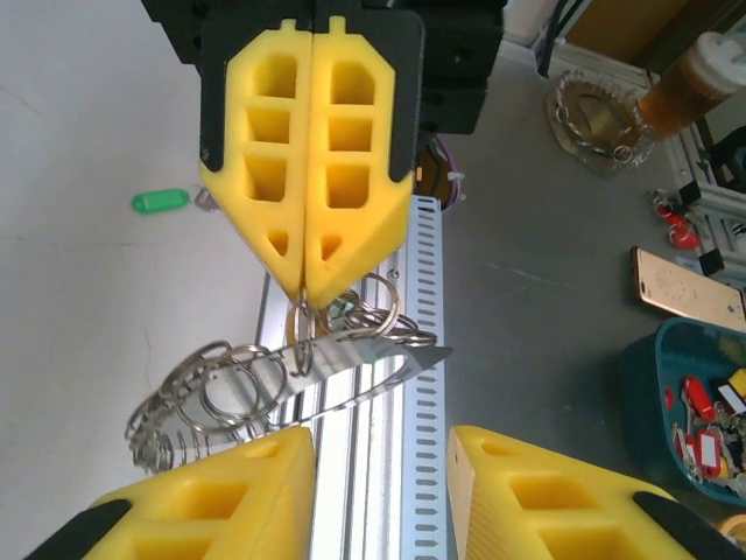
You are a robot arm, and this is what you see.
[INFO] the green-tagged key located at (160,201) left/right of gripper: Left.
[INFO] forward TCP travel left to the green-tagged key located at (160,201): 32.5 cm.
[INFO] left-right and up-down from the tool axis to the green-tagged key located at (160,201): 19.4 cm to the left / 4.1 cm down.
